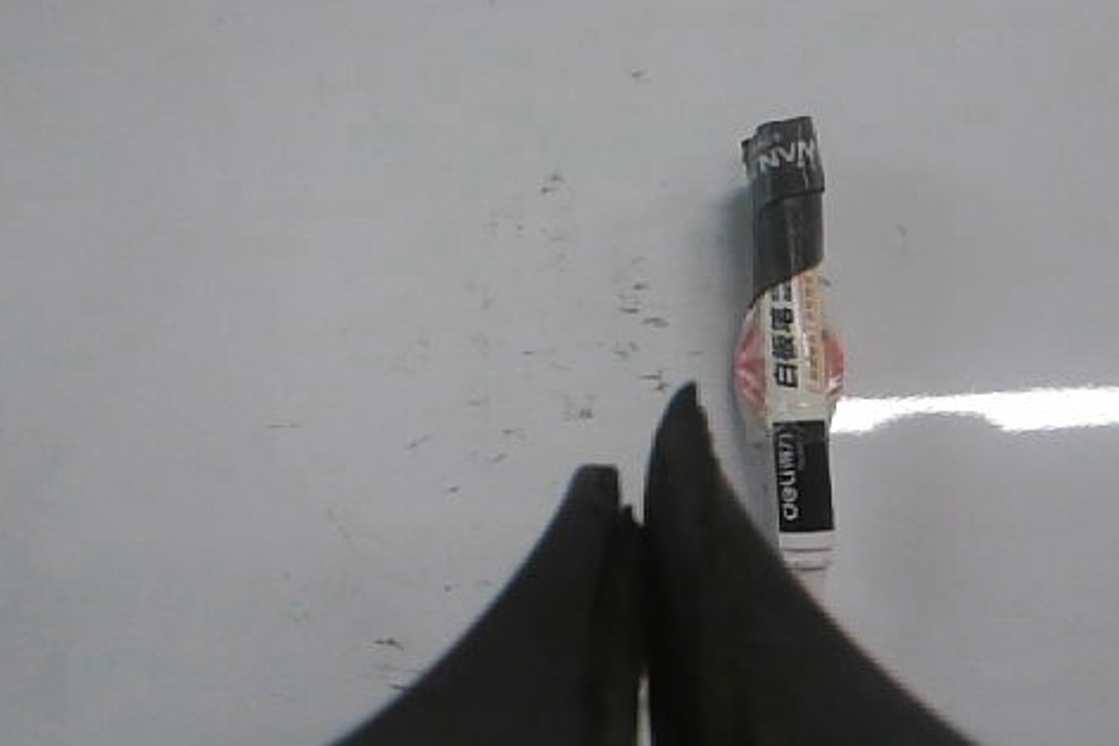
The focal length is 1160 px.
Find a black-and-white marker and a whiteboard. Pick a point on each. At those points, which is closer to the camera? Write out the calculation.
Black-and-white marker: pixel (794, 359), depth ≈ 30.1 cm
Whiteboard: pixel (250, 122), depth ≈ 34.5 cm
Compare the depths: 30.1 < 34.5
Closer to the camera: black-and-white marker
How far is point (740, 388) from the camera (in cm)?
31.8
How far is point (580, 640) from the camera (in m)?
0.085
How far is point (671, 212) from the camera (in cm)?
33.5
